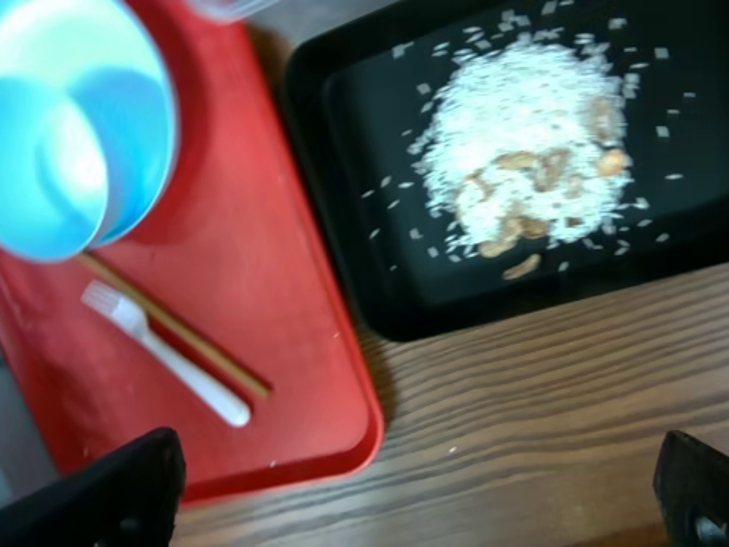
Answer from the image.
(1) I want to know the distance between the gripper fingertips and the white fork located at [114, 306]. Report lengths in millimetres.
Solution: 370 millimetres
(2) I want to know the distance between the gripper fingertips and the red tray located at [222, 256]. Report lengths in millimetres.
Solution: 303 millimetres
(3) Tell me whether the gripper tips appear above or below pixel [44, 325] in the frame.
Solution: below
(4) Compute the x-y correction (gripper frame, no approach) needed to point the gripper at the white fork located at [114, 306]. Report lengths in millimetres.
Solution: left: 238 millimetres; down: 110 millimetres
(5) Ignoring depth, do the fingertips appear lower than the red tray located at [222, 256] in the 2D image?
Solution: yes
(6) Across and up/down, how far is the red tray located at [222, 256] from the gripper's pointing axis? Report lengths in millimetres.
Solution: left: 145 millimetres; down: 67 millimetres
